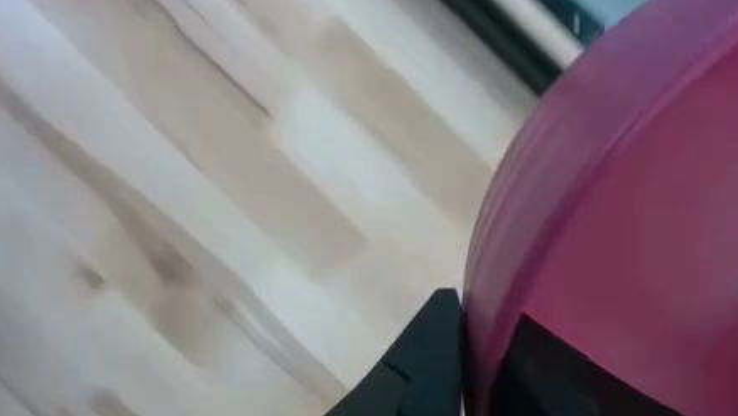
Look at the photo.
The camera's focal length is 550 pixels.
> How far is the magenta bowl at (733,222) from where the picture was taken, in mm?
The depth is 123 mm.
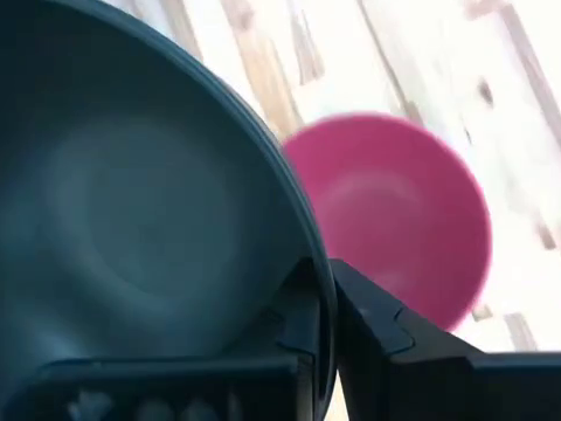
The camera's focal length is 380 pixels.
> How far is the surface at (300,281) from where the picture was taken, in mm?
The depth is 87 mm.
